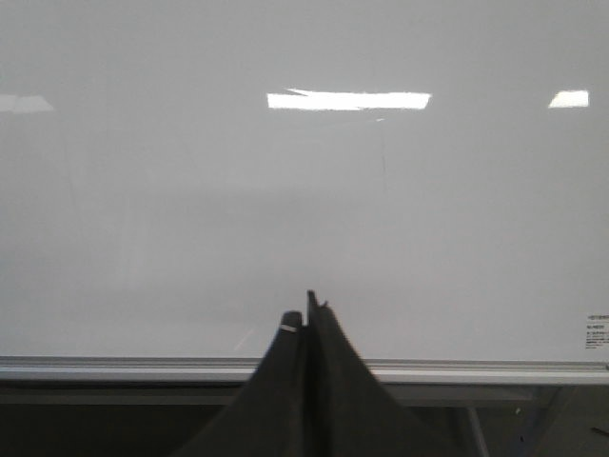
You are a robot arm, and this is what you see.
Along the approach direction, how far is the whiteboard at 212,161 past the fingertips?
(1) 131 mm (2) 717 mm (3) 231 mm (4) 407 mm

(3) 231 mm

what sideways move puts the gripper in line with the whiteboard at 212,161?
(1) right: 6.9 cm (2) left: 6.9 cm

(2) left: 6.9 cm

